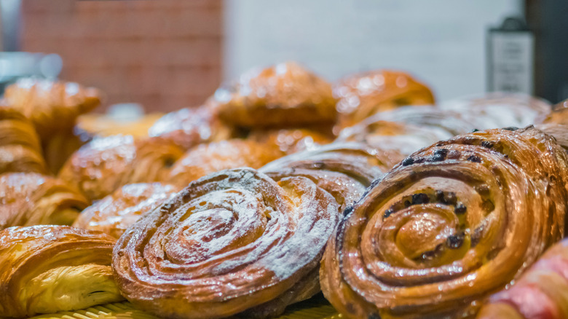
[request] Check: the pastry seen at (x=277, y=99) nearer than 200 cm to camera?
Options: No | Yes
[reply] Yes
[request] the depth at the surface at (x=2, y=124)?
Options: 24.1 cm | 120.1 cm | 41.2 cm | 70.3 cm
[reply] 70.3 cm
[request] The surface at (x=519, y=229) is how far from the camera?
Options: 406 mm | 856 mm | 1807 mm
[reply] 406 mm
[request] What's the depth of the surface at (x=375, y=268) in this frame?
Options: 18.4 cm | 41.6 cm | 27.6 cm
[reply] 41.6 cm
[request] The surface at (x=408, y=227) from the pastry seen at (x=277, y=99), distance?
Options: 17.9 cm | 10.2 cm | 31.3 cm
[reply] 31.3 cm
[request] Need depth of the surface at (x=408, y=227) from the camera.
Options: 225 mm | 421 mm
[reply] 421 mm
